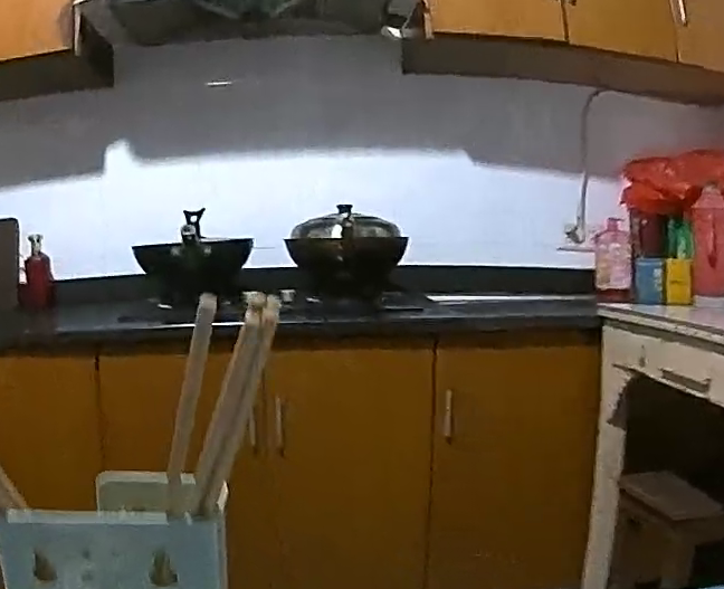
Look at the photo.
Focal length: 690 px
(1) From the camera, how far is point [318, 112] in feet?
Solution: 6.8 feet
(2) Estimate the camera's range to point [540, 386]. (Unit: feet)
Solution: 5.2 feet
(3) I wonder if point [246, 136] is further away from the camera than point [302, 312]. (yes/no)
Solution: Yes
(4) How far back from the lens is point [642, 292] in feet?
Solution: 6.6 feet
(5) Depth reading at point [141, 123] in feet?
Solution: 6.6 feet
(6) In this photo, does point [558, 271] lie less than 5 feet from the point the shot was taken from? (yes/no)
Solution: No
